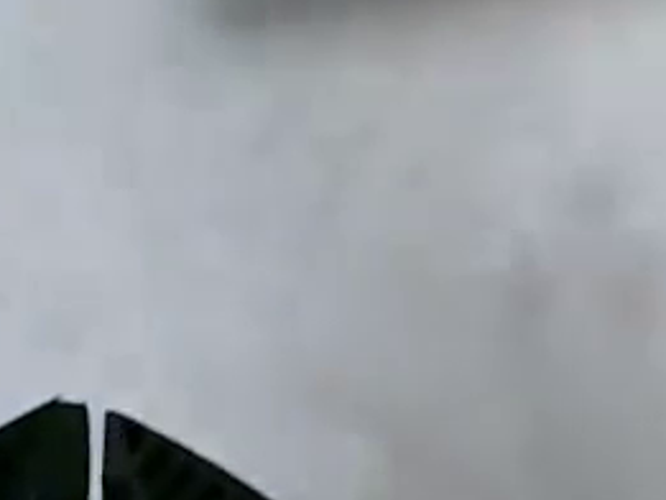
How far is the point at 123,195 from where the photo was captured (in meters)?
0.192

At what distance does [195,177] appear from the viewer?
194 millimetres

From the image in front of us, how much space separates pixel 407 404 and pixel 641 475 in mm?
36

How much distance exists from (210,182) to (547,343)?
60mm

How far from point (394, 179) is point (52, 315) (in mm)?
62

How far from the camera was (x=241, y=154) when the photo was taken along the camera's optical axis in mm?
197

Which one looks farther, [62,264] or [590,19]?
[590,19]

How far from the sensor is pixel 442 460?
0.182m

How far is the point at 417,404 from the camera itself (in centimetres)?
18.4

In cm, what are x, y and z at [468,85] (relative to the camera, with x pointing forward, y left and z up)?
(20.5, -2.3, 2.8)

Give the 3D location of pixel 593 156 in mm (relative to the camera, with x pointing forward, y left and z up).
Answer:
(203, -43, 15)

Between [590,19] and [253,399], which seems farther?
[590,19]

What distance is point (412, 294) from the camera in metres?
0.191

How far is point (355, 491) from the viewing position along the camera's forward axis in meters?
0.179

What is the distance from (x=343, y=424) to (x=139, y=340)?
0.035 m

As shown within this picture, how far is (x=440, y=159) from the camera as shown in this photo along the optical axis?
7.87 inches

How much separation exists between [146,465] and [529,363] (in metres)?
0.084

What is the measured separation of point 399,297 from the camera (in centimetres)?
19.0

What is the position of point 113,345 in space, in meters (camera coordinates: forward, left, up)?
(0.182, 0.035, -0.015)

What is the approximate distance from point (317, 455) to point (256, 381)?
15 millimetres
